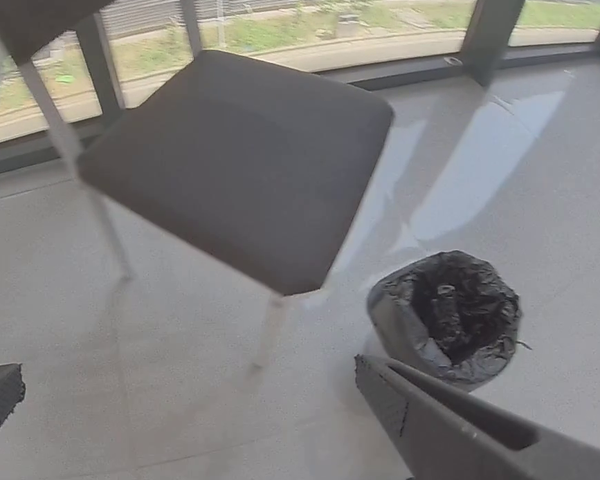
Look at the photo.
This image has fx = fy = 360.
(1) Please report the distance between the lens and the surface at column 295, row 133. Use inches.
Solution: 19 in, roughly.
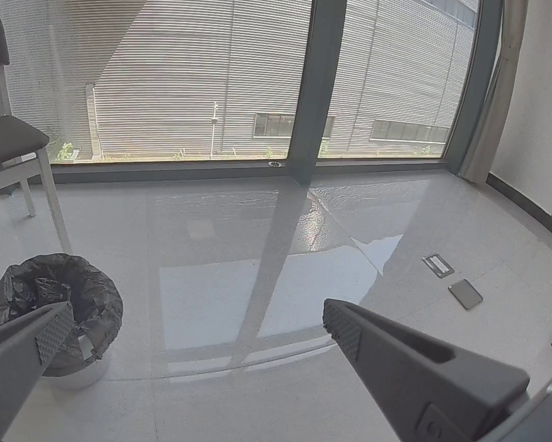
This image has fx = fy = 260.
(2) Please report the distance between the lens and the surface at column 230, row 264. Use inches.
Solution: 34 in, roughly.
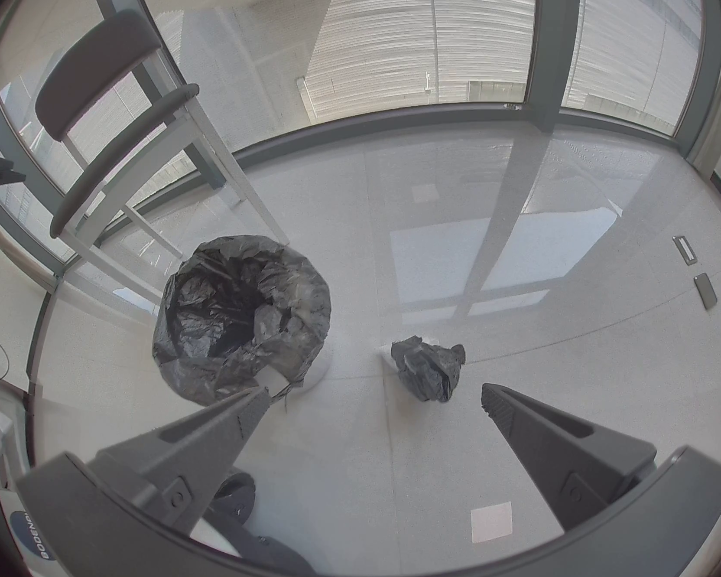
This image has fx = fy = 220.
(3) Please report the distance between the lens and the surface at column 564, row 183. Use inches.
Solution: 20 in, roughly.
